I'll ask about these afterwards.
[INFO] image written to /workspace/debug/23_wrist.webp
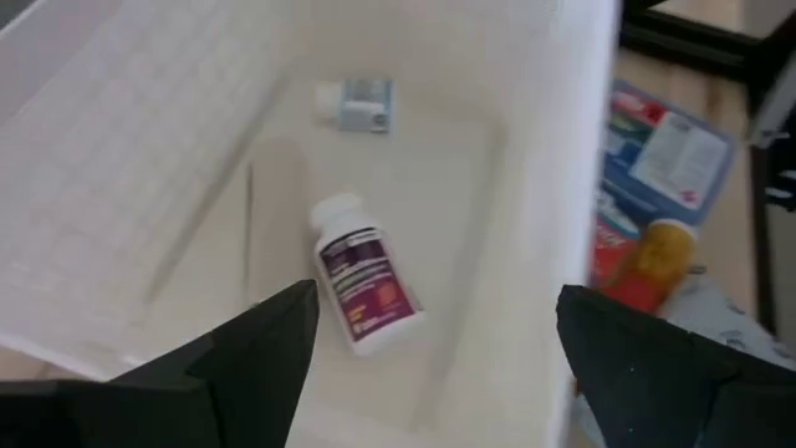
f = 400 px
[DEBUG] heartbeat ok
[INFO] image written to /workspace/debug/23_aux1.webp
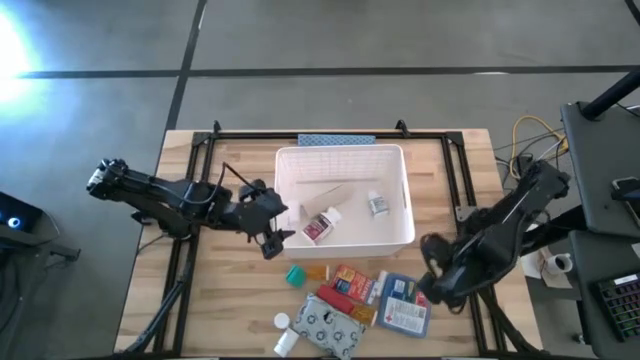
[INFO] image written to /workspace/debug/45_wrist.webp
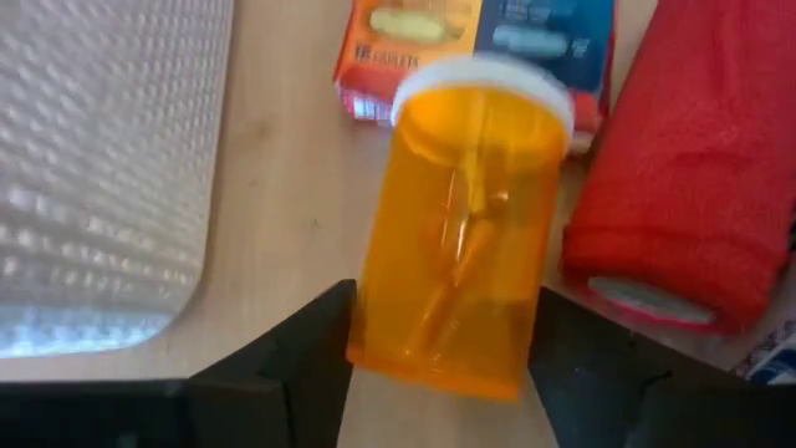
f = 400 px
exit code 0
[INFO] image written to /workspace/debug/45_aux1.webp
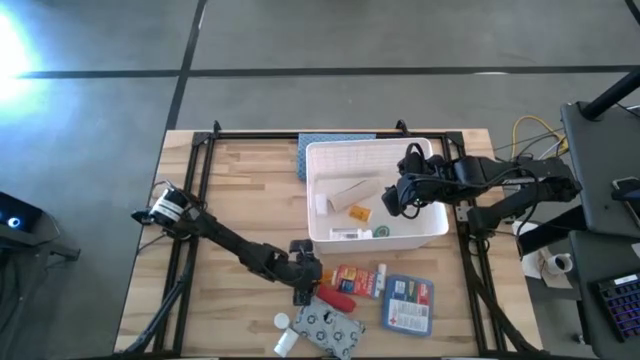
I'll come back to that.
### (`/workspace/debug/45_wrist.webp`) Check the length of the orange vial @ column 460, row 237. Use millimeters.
74

